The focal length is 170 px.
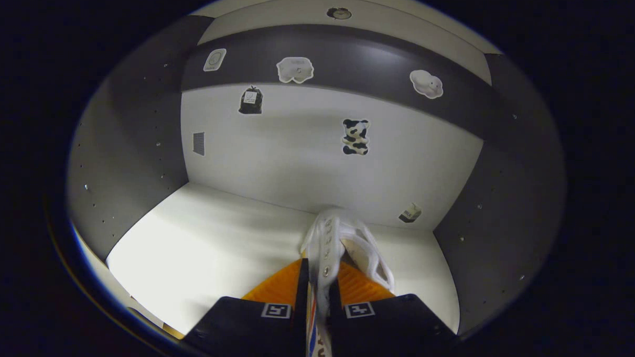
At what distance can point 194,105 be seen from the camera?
7.36 inches

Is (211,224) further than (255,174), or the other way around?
(255,174)

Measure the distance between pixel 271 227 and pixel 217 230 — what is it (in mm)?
77

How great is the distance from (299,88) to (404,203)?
228 millimetres

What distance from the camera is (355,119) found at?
0.592 ft

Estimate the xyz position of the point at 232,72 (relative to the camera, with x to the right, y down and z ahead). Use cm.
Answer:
(-11.5, -16.7, 16.1)

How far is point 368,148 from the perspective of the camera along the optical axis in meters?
0.195

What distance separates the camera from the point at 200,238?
0.164 metres

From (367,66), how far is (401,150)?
0.124 m

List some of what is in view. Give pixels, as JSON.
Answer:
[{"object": "held shoe", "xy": [329, 248]}]

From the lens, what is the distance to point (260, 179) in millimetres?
238

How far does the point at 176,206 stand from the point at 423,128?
1.267 feet

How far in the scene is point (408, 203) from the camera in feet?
0.731

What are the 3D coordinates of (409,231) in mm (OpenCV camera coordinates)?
(158, 101, 240)

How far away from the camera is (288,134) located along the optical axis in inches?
7.89

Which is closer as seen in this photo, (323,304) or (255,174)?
(323,304)

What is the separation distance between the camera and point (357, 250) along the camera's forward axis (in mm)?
137
